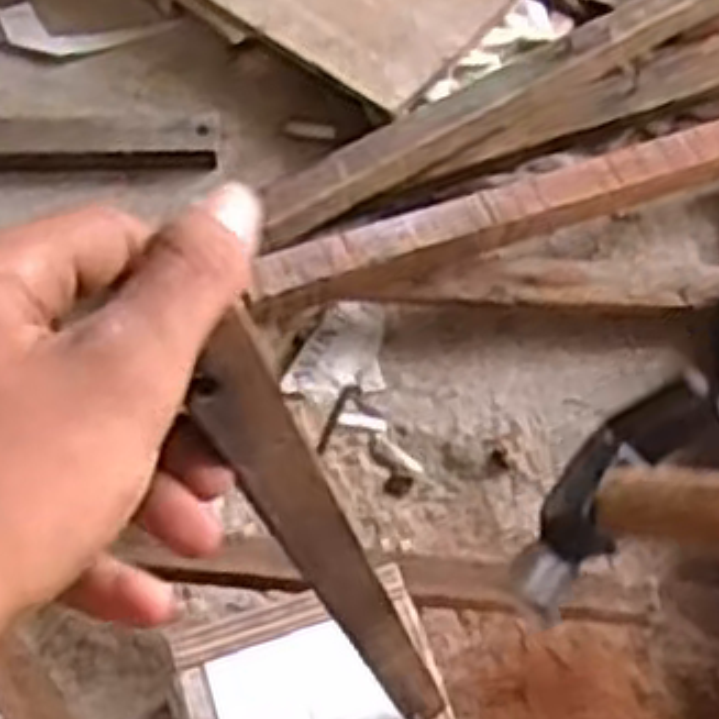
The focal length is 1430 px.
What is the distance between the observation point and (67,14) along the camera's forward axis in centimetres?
94.7

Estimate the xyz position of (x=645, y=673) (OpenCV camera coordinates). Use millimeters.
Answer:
(160, 176, 800)

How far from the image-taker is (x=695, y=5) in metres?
0.953

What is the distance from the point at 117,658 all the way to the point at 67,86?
1.205ft

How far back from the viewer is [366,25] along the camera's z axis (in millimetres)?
897

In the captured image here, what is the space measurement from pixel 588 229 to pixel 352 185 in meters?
0.176

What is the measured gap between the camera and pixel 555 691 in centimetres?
79.3

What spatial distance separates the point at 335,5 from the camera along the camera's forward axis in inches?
35.66

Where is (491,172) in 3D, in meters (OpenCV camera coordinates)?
(0.084, -0.118, 0.909)

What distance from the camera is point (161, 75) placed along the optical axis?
3.037 ft

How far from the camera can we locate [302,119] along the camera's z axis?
932 millimetres

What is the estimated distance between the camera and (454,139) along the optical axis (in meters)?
0.868

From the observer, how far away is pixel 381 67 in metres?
0.881

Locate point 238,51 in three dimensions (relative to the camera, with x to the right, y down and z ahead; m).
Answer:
(-0.079, -0.200, 0.932)
